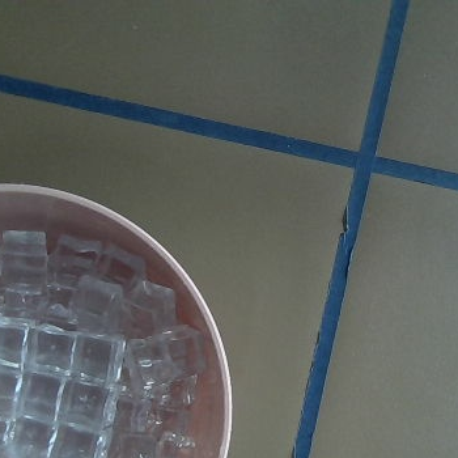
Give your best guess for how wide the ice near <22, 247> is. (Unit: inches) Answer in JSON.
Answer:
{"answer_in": 0.9}
